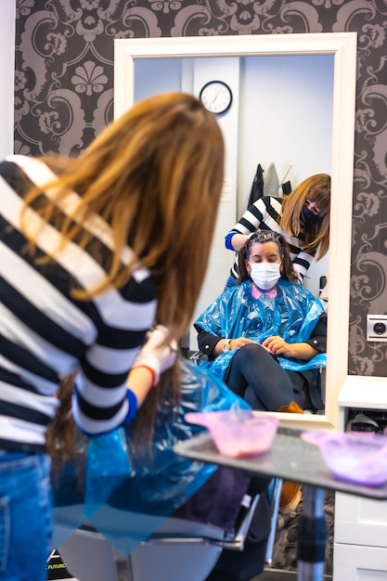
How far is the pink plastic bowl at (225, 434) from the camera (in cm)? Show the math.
Edge pixels: (185, 421), (278, 421)
Actual size ≈ 16.3 cm
Apparent size = 278 - 185 = 93 px
Focal length ≈ 710 px
Depth = focal length * actual size / apparent size = 710 * 16.3 / 93 = 124.4 cm
